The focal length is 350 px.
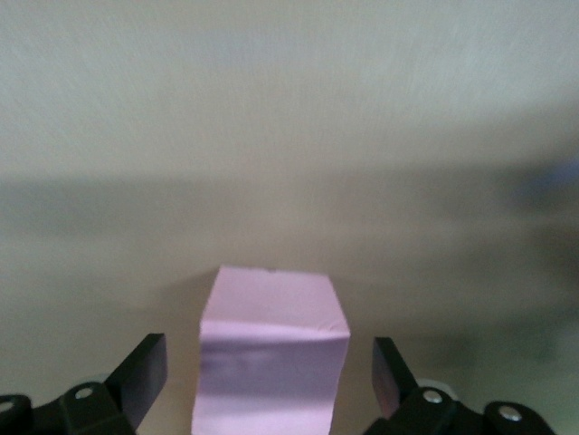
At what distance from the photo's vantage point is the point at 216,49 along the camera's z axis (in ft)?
0.545

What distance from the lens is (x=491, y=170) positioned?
0.620 feet

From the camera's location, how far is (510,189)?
0.192 meters

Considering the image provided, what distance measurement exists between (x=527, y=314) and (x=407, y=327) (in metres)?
0.076

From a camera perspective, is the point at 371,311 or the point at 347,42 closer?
the point at 347,42

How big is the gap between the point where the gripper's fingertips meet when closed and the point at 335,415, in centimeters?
9.0

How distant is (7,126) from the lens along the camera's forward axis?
0.170 m

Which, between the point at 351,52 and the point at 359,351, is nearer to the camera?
the point at 351,52

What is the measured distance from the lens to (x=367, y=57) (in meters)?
0.171

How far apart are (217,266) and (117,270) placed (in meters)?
0.055

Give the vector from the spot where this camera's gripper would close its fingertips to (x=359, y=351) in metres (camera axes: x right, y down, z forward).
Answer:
(0.051, 0.015, 0.045)

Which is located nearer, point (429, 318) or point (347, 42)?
point (347, 42)

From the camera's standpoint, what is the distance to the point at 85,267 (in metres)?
0.189

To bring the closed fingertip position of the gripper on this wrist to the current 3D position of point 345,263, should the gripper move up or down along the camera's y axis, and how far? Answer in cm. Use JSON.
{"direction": "up", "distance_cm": 3.9}

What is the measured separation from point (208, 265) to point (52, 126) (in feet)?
0.338

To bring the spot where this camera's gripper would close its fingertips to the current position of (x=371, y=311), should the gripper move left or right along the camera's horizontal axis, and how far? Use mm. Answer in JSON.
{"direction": "right", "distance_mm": 56}

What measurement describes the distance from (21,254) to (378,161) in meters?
0.196

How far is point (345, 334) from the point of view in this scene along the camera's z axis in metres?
0.145

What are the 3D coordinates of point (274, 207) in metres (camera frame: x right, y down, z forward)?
(-0.009, -0.008, 0.185)

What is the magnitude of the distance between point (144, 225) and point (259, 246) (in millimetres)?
62

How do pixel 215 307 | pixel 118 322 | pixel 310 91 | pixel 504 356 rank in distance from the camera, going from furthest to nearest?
1. pixel 504 356
2. pixel 118 322
3. pixel 310 91
4. pixel 215 307

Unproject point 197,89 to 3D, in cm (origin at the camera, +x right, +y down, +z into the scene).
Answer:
(-4.6, -6.4, 17.0)

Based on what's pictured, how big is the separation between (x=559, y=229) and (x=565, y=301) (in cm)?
4.7

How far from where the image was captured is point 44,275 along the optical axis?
0.189m

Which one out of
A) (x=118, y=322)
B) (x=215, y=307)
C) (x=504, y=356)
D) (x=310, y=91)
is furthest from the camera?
(x=504, y=356)

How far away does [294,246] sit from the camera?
7.48 inches

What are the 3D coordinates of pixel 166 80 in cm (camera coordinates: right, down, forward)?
(-6.1, -6.8, 16.8)
